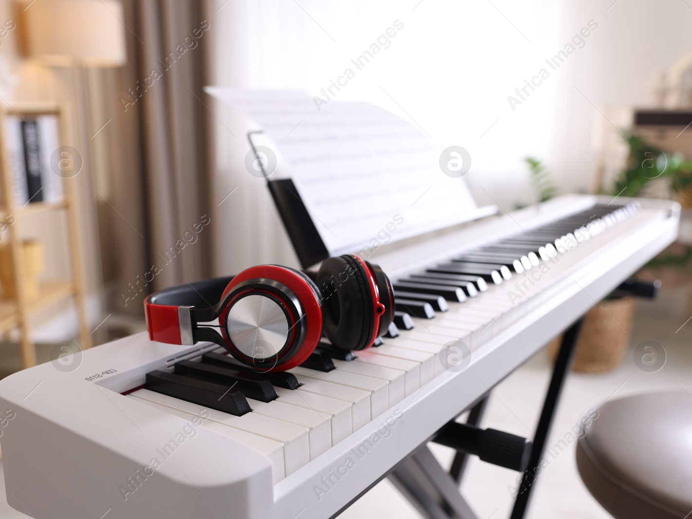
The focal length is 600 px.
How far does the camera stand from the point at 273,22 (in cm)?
320

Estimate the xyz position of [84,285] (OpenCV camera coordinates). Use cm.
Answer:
(-139, 14, 321)

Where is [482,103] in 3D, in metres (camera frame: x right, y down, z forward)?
(0.71, -0.81, 3.11)

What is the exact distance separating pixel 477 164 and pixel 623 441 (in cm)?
241

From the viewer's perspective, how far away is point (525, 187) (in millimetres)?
3211

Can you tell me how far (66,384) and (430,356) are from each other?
0.37 m

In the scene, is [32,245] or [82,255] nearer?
[32,245]

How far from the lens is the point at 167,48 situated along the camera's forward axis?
10.4ft

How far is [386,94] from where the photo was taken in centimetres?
306

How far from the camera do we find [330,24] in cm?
313

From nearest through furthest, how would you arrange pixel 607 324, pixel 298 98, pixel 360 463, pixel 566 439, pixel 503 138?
pixel 360 463
pixel 298 98
pixel 566 439
pixel 607 324
pixel 503 138

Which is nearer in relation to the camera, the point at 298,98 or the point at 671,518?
the point at 671,518

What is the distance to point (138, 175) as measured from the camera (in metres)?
3.33

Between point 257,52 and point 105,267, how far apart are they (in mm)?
1521

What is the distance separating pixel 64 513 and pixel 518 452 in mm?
531

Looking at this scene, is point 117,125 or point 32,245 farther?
point 117,125

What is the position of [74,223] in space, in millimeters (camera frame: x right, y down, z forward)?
(-1132, -148, 2522)

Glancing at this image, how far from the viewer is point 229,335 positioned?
23.2 inches

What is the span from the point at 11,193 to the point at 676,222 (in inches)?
83.8

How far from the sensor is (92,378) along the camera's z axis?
1.89ft

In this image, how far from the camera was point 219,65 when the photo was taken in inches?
127

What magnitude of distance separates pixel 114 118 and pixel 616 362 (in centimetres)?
286

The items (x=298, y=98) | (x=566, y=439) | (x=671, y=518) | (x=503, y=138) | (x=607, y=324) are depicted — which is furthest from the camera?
(x=503, y=138)
